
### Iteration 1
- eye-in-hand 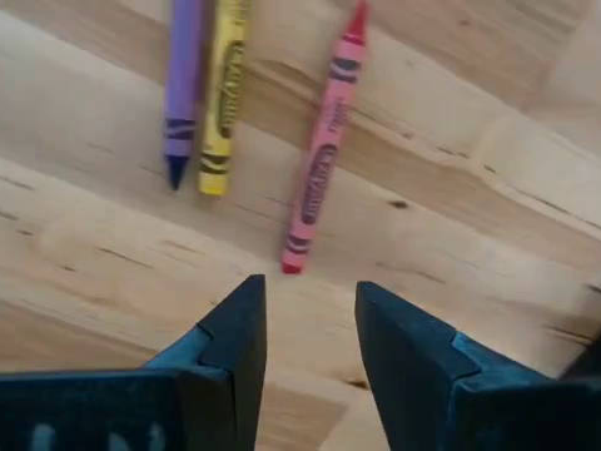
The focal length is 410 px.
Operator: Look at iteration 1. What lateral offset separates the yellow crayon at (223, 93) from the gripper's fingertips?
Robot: Roughly 3 cm to the left for the yellow crayon at (223, 93).

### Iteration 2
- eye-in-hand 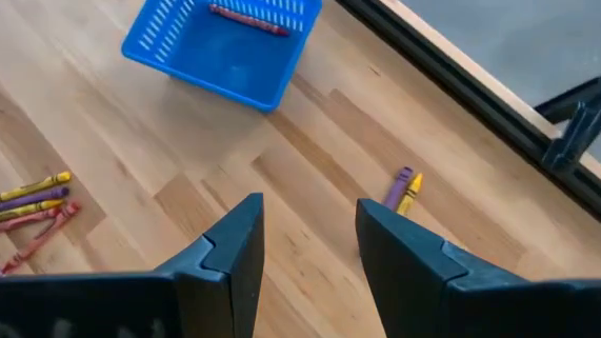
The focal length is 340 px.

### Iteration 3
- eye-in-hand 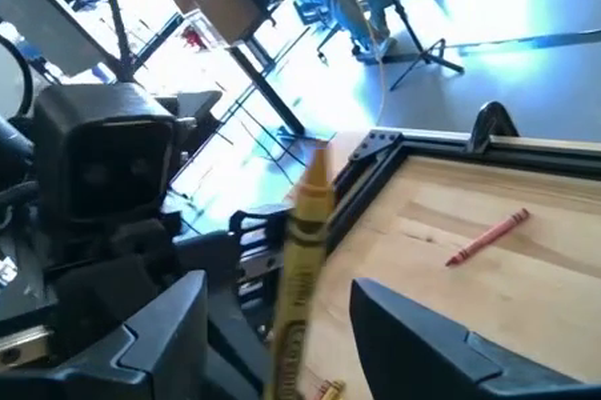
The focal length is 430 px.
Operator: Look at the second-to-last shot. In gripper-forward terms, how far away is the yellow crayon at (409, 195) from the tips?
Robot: 18 cm or so.
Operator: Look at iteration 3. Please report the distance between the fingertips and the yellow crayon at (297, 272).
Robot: I estimate 1 cm.
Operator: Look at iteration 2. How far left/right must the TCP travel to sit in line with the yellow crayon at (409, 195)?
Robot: Close to 10 cm to the right.
